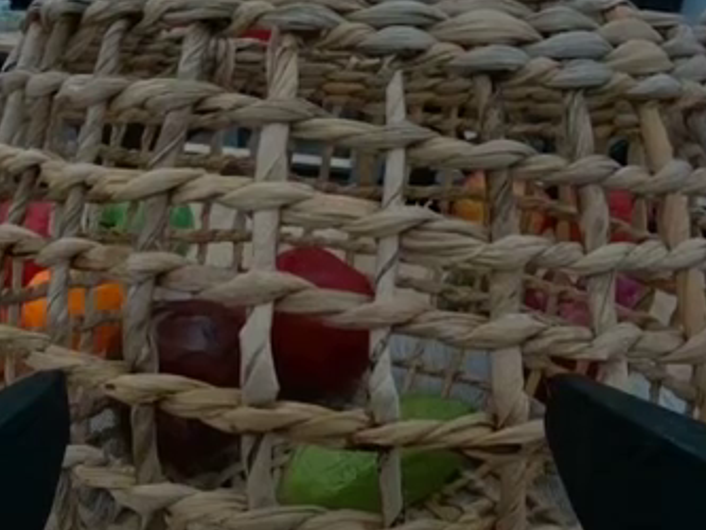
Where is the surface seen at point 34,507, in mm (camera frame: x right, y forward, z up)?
(-43, 86, -33)

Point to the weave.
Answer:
[308, 361]

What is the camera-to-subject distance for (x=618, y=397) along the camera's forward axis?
0.102m

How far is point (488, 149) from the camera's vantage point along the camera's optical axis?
138 millimetres

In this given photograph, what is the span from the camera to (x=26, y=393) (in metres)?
0.088

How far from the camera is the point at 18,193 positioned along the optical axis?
16.4 cm

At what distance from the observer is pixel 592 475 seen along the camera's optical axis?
0.330 feet

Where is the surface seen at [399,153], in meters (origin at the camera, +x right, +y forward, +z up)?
(0.008, 0.132, 0.021)

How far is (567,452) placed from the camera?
0.107m

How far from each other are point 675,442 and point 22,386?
0.276 ft

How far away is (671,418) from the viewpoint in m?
0.094

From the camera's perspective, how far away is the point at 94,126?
0.158m
